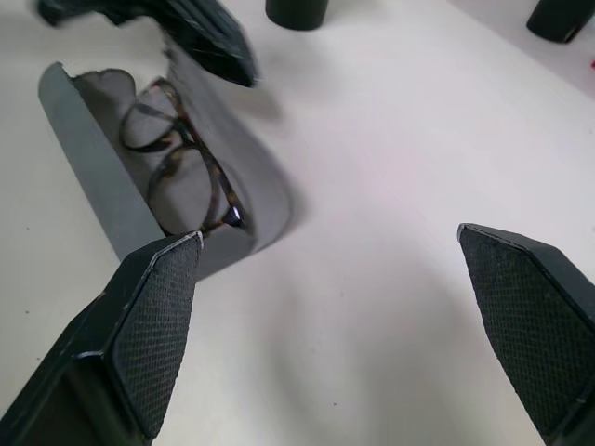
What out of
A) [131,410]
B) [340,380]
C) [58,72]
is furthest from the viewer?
[58,72]

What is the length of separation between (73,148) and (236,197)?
92 mm

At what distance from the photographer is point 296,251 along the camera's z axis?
0.654 ft

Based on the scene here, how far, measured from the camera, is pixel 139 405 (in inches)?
2.48

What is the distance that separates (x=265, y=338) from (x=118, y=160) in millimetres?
115

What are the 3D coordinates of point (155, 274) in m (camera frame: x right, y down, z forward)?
(-0.027, 0.010, 0.071)

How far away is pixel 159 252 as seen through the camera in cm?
7.6

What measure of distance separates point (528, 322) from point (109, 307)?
0.256 feet

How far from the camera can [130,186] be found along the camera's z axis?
177 millimetres

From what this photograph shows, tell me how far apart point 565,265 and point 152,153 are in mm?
219

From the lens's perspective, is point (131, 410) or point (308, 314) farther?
point (308, 314)

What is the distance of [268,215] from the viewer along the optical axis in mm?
213

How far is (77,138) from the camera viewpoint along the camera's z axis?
0.647 feet

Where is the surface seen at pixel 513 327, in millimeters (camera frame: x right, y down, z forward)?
(46, 22, 76)

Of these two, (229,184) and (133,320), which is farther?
(229,184)

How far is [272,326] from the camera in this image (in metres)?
0.17

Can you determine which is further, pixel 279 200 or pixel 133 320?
pixel 279 200

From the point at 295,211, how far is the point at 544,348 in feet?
0.52

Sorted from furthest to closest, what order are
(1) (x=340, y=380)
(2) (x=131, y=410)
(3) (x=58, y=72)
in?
(3) (x=58, y=72), (1) (x=340, y=380), (2) (x=131, y=410)

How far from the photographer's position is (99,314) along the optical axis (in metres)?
0.06

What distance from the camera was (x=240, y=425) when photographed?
0.14 m

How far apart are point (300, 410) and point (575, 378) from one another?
115 millimetres

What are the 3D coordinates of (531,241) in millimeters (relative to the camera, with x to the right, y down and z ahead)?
(51, 4, 78)
